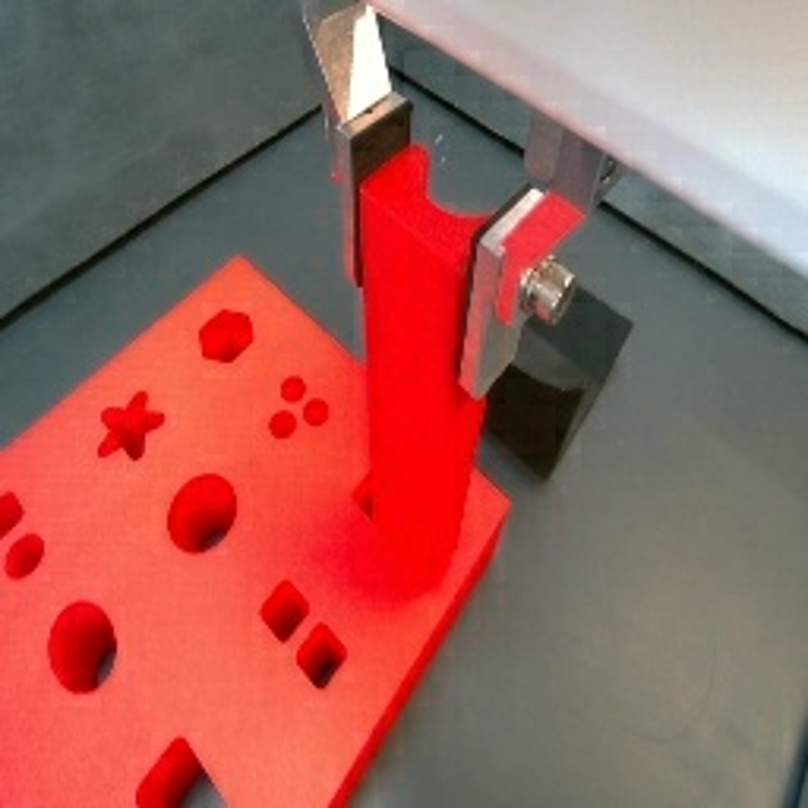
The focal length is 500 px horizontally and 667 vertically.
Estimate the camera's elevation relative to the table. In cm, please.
28.1 cm
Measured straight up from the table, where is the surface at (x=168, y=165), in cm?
2.2 cm
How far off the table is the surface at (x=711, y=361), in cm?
0.0 cm
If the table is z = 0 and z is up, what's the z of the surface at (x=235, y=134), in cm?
1.7 cm
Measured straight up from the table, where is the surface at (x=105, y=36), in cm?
8.8 cm
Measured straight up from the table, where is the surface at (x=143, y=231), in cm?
0.0 cm
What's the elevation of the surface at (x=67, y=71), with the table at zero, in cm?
8.2 cm
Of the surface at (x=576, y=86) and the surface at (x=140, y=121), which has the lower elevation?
the surface at (x=140, y=121)
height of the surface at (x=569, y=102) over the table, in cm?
24.4 cm
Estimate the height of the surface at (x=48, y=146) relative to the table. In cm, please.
5.8 cm
